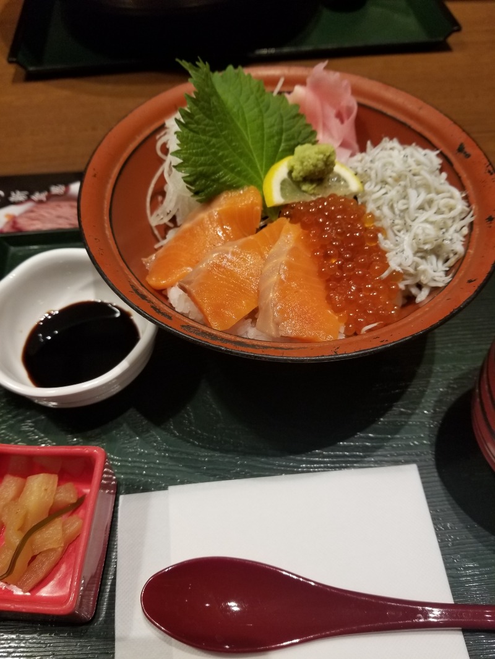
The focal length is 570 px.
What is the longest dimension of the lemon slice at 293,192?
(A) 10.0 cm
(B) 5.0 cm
(B) 5.0 cm
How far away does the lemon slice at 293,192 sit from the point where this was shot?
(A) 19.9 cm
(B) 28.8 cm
(B) 28.8 cm
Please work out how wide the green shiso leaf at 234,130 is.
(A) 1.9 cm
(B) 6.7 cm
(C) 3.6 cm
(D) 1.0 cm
(B) 6.7 cm
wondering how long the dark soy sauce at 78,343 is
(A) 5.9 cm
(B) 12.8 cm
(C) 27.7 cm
(A) 5.9 cm
